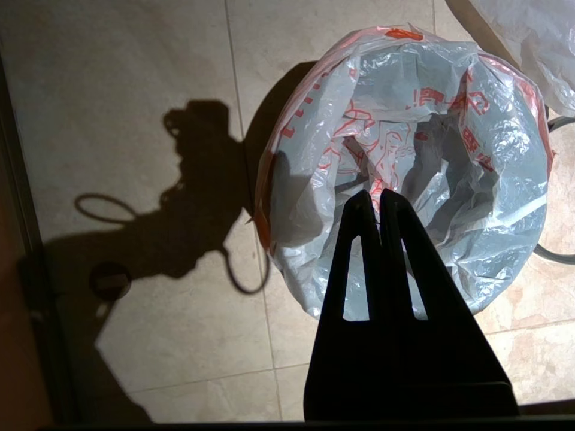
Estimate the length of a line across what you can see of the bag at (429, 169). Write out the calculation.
Actual size ≈ 26.2 cm
Opposite edges: (257, 174), (549, 166)
Apparent size = sqrt((549 - 257)^2 + (174 - 166)^2) = 292 px
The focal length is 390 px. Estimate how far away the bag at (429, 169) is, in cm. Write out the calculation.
Depth = focal length * actual size / apparent size = 390 * 26.2 / 292 = 35.0 cm
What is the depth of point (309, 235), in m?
0.329
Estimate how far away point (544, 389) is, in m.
0.709
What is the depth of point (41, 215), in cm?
55.7
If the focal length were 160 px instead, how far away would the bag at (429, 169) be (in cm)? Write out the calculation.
Depth = focal length * actual size / apparent size = 160 * 26.2 / 292 = 14.4 cm
